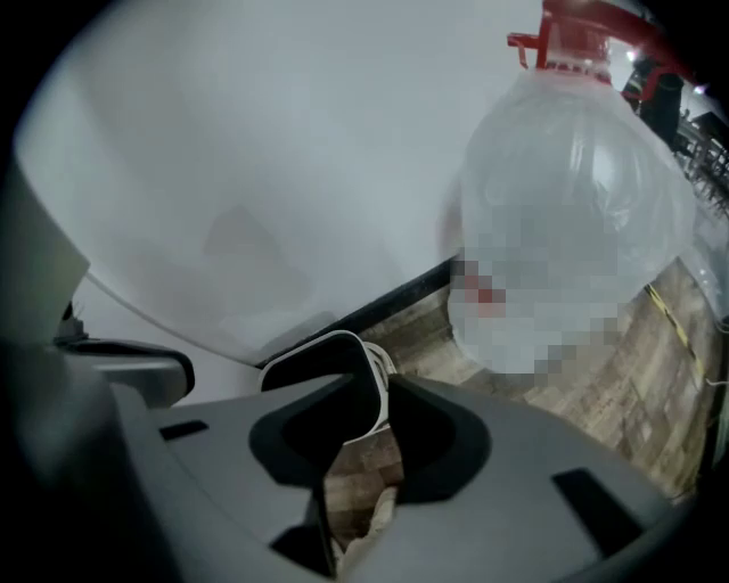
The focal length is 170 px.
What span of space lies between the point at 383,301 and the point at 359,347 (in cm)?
17.9

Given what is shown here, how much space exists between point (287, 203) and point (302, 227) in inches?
1.65

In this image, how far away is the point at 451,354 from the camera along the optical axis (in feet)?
1.288

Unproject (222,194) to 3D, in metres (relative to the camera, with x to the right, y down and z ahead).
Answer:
(-0.184, -0.122, 0.162)

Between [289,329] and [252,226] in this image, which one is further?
[289,329]

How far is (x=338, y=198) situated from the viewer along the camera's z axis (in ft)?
0.752

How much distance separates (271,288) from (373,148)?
0.283 metres

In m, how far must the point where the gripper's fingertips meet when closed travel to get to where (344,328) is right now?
0.361

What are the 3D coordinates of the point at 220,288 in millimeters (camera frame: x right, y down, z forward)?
(-260, -3, 248)

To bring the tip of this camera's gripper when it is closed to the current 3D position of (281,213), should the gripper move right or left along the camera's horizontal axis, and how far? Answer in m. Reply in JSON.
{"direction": "left", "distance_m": 0.113}

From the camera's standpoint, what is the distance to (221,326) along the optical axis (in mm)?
303

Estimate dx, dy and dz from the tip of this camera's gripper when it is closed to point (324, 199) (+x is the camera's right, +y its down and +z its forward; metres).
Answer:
(-0.055, -0.181, 0.116)

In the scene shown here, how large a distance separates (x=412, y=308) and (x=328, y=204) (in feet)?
1.205

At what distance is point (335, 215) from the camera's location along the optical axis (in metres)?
0.246

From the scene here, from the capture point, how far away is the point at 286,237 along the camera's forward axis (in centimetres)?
24.1

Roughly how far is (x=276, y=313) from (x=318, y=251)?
0.176 metres

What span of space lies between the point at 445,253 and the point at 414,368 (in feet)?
0.991

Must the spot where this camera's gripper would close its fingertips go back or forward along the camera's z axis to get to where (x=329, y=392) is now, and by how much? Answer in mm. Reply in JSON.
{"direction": "back", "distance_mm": 30}

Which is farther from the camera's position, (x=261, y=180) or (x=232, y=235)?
(x=232, y=235)

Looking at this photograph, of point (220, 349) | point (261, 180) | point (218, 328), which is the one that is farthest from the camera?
point (220, 349)

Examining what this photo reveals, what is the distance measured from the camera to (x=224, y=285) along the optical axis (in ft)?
0.816

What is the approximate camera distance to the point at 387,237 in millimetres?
309

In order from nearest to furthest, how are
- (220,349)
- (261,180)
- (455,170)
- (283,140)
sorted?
(283,140)
(261,180)
(455,170)
(220,349)

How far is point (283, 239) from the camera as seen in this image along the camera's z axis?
0.241 meters

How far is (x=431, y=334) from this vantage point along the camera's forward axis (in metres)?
0.437

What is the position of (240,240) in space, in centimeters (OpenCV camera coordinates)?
(-18.7, -7.3, 21.4)

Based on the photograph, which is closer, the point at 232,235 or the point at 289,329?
the point at 232,235
